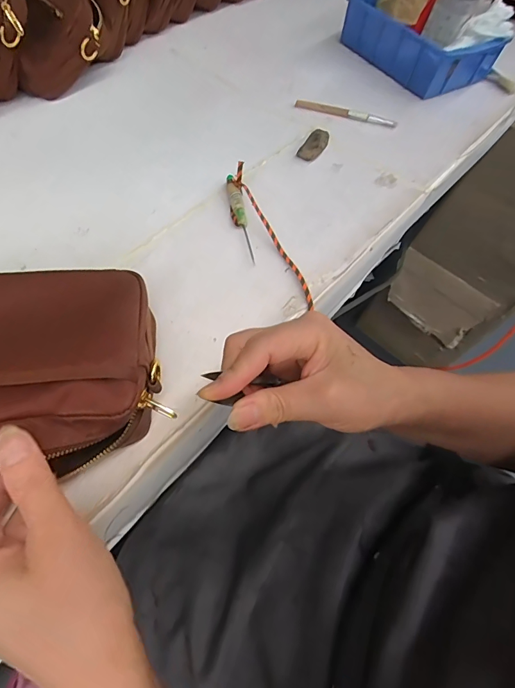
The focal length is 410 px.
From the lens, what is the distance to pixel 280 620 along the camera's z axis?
1.283 feet

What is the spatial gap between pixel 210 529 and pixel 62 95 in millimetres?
567

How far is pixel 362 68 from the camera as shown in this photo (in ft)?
1.894

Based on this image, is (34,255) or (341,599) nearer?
(34,255)

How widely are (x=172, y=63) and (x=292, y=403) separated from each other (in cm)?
54.1

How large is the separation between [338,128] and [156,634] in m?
0.593

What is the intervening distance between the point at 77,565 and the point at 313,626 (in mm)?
268

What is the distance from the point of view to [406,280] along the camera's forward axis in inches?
37.90

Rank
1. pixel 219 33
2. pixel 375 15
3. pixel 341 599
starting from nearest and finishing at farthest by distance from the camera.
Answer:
1. pixel 341 599
2. pixel 375 15
3. pixel 219 33

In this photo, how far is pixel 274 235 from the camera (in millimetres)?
385

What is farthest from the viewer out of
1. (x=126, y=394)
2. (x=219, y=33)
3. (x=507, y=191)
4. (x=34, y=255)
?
(x=507, y=191)

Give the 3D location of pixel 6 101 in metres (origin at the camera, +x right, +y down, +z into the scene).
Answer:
(-0.309, -0.299, 0.454)

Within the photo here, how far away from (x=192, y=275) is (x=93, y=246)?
100 millimetres

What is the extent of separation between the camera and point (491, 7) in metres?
0.523

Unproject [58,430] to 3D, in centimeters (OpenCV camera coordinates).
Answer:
(-11.5, 4.9, 23.3)

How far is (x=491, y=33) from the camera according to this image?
52.8cm

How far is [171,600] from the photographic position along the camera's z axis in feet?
1.430

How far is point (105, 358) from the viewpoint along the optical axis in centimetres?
24.3

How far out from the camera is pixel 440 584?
288mm

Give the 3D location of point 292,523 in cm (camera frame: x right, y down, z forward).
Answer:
(3.4, 18.3, 44.5)

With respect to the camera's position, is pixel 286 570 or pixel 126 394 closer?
pixel 126 394

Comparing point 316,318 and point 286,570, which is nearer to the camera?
point 316,318

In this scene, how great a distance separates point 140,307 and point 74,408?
83 millimetres
